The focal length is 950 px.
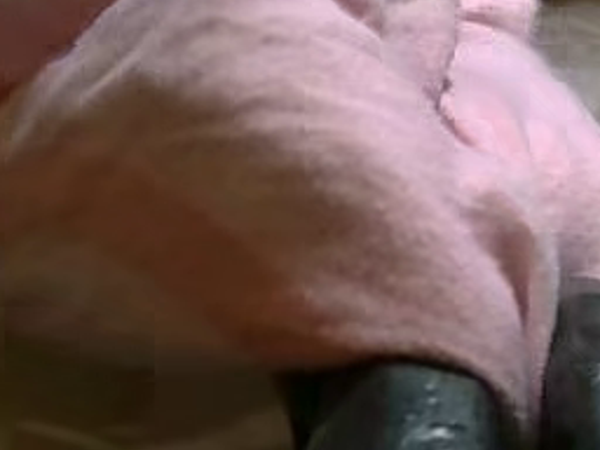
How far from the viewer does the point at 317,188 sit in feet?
0.235

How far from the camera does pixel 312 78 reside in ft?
0.262

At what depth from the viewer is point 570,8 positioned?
1.337ft

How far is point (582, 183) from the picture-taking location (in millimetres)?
119

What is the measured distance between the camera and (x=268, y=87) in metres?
0.080

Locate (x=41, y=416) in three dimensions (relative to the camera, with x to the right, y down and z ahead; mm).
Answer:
(-85, 64, 328)

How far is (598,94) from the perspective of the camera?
380mm

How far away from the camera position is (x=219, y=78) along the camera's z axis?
0.271 feet

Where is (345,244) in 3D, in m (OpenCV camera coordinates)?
(0.003, 0.001, 0.068)

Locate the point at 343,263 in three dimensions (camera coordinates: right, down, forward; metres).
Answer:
(0.003, 0.003, 0.068)

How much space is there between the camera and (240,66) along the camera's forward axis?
0.271 feet

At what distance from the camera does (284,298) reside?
0.069m
